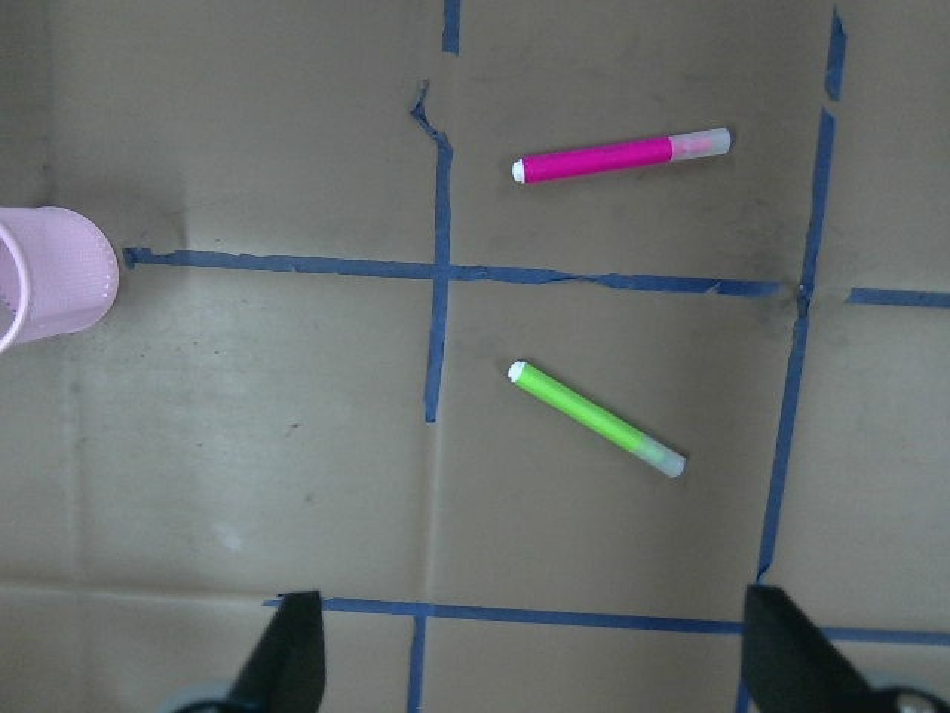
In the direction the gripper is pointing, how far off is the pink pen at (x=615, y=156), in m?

0.279 meters

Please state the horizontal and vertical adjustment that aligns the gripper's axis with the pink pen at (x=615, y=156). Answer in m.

0.072 meters right / 0.157 meters up

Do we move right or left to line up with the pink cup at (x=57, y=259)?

left

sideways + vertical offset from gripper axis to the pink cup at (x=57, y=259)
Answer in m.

0.249 meters left / 0.092 meters up

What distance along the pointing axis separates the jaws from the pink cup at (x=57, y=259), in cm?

23.4 centimeters

